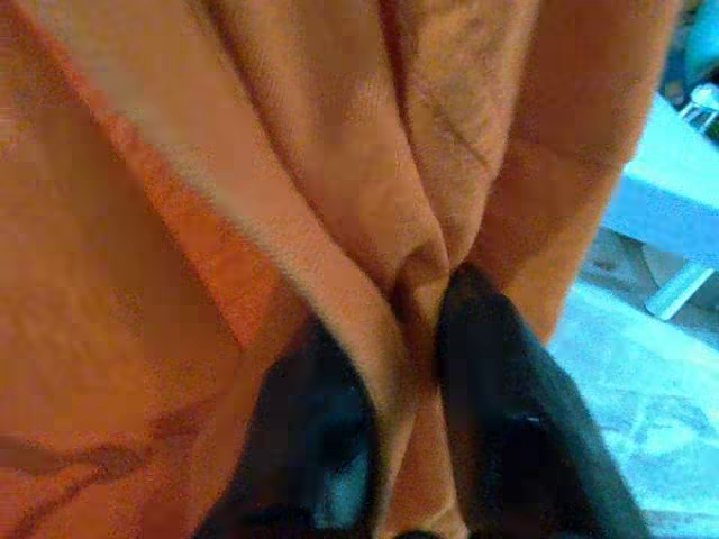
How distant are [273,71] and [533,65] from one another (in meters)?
0.046

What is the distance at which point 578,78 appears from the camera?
82 millimetres

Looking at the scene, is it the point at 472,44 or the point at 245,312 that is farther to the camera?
the point at 245,312

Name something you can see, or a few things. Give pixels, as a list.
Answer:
- orange cloth (225, 170)

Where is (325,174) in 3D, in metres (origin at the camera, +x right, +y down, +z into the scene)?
(-0.005, -0.014, 0.073)

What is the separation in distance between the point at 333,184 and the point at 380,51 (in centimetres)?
2.1

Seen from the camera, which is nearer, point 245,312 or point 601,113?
point 601,113

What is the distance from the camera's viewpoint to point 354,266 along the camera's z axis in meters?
0.073

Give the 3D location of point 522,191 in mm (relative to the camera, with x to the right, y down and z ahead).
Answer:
(33, -15, 93)

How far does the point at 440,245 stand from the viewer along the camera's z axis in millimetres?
78

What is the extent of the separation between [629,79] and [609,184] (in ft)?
0.066

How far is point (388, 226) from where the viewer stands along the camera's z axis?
0.074 metres

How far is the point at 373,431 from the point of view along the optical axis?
6.5 centimetres

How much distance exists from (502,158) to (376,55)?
3.1 centimetres

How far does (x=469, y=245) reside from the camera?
8.4 centimetres

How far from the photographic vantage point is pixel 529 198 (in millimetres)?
93

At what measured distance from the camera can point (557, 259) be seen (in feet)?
0.315
